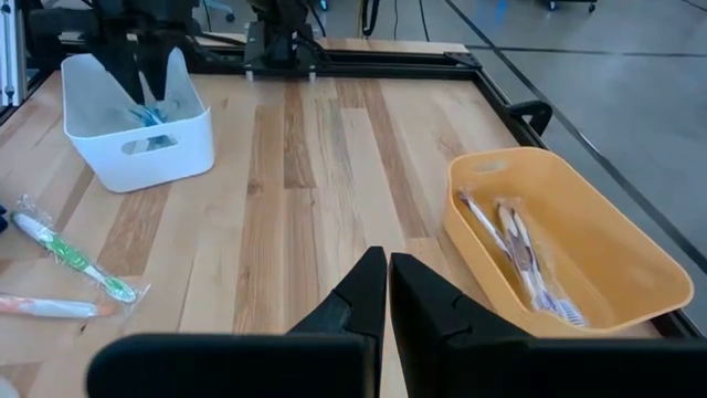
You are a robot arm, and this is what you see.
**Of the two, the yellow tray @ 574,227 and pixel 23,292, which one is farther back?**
I think the yellow tray @ 574,227.

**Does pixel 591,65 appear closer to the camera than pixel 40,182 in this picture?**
No

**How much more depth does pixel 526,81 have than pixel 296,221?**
227.5 cm farther.

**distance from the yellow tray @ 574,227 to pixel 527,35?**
Around 368.1 cm.

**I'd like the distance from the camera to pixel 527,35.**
About 338.6 cm.

